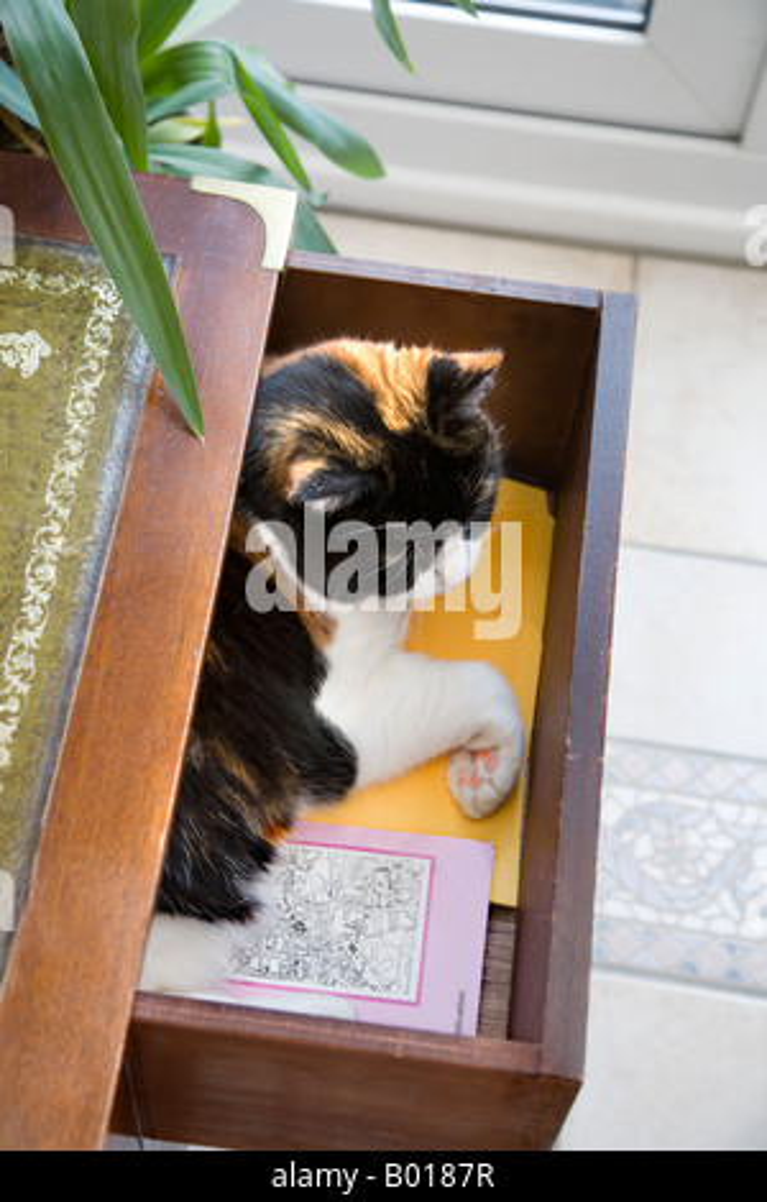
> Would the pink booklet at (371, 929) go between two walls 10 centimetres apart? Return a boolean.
False
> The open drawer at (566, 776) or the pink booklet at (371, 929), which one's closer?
The open drawer
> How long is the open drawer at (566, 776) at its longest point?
45.8 centimetres
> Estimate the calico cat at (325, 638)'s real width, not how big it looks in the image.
17.6 centimetres
